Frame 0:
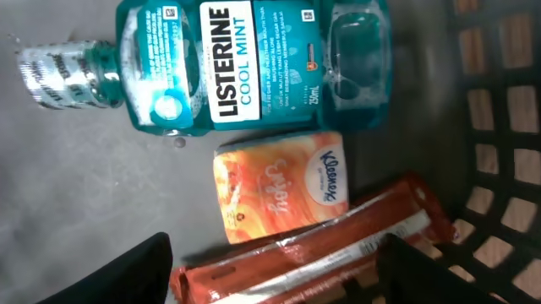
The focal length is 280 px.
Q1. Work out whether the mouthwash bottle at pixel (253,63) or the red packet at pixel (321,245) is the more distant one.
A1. red packet

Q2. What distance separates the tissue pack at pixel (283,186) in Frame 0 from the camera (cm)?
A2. 15.2

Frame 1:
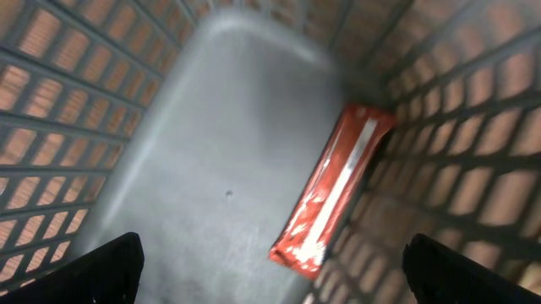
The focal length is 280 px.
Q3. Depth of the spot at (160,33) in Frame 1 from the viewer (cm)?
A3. 25.4

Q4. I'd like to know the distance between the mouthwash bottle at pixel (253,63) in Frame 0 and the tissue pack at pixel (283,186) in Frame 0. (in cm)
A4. 6.7

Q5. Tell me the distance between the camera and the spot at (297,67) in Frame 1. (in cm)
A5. 28.5

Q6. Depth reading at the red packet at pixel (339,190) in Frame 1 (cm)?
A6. 26.5

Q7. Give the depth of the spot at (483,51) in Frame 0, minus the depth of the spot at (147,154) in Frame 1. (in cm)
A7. -13.2

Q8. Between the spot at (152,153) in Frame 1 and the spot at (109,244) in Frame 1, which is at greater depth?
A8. spot at (152,153) in Frame 1

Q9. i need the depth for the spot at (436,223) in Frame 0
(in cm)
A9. 17.1

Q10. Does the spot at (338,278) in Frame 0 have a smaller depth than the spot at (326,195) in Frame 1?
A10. Yes

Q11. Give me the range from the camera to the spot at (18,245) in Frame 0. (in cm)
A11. 16.6

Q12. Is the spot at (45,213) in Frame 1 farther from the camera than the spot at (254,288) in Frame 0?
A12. Yes

